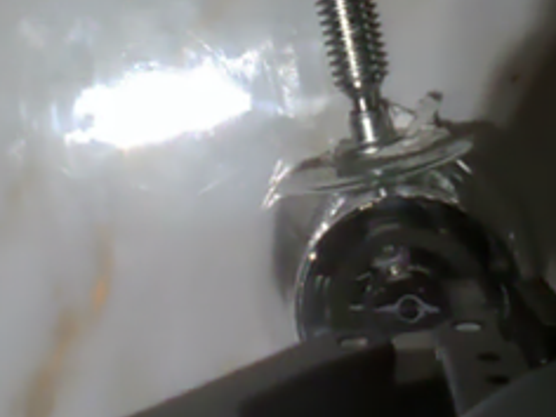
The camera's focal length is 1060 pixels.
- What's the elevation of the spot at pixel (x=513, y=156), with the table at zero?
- Roughly 0 mm
